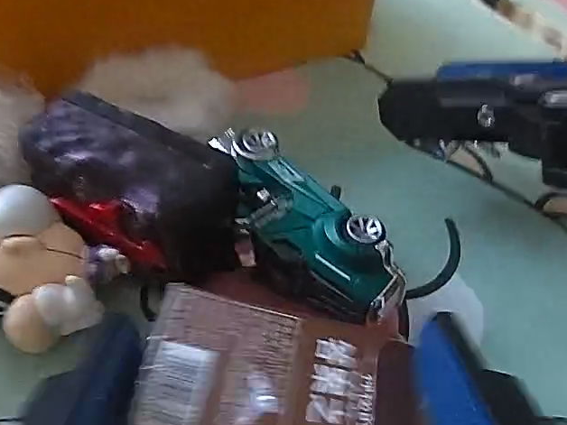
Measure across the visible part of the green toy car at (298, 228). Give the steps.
True size ≈ 2.9 cm
Endpoints: (260, 276), (329, 192)
Apparent size = √((329 - 260)² + (276 - 192)²) = 109 px
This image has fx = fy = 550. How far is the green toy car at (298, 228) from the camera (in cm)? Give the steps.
Depth = focal length × true size / apparent size = 550 × 2.9 / 109 = 14.6 cm
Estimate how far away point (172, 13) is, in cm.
18.2
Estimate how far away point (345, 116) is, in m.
0.219
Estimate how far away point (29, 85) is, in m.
0.159
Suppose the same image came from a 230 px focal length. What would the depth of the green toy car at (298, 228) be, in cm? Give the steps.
Depth = focal length × true size / apparent size = 230 × 2.9 / 109 = 6.1 cm
